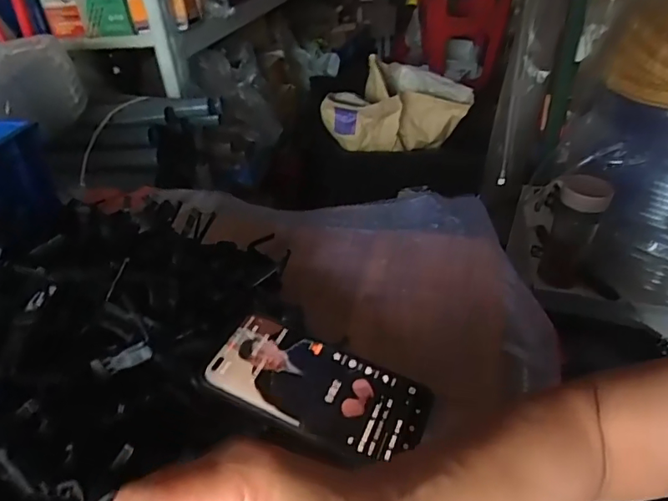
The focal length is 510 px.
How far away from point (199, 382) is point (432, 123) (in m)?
1.009

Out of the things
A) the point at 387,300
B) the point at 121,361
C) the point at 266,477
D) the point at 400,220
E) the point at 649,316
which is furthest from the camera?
the point at 649,316

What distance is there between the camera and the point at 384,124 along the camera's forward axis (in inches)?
45.57

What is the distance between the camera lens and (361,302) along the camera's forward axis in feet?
1.622

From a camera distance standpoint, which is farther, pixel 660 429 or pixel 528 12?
pixel 528 12

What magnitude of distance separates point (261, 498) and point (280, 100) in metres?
1.299

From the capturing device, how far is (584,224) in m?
0.812

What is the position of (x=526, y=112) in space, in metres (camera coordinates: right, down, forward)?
(0.441, -0.317, 1.172)

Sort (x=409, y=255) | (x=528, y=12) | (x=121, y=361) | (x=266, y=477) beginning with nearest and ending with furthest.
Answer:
(x=266, y=477), (x=121, y=361), (x=409, y=255), (x=528, y=12)

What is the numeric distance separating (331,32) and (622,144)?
153.4cm

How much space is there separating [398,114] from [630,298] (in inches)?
23.68

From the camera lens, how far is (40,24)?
1.088 meters

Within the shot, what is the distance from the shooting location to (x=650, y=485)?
31.3 centimetres

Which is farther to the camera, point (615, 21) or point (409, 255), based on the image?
point (615, 21)

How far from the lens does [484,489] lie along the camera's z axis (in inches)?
10.41

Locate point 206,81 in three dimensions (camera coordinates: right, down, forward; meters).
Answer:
(-0.280, -0.372, 1.125)

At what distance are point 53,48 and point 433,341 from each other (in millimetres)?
772

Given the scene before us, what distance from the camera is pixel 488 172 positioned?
1368 millimetres

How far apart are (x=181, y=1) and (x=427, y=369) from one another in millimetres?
868

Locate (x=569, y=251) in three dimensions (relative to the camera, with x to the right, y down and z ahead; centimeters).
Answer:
(38.5, 0.2, 83.5)

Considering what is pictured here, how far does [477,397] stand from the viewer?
0.398 meters

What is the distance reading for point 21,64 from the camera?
794 millimetres

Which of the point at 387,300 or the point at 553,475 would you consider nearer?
the point at 553,475
